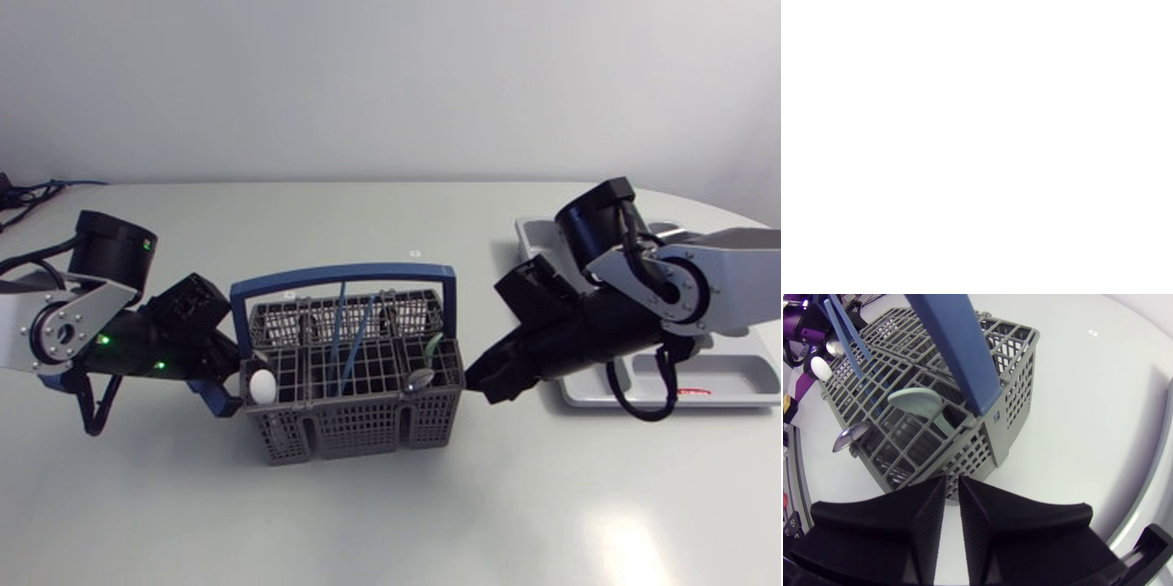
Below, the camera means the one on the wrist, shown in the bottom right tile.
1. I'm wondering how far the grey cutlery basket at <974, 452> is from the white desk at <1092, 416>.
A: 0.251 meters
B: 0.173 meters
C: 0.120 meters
B: 0.173 meters
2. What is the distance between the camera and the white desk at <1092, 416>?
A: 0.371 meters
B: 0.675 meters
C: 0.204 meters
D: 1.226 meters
C: 0.204 meters
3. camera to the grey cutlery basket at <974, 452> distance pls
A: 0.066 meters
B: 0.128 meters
B: 0.128 meters
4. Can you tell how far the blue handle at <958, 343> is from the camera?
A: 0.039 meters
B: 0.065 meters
B: 0.065 meters
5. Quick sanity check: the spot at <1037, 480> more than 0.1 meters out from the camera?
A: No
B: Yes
B: Yes
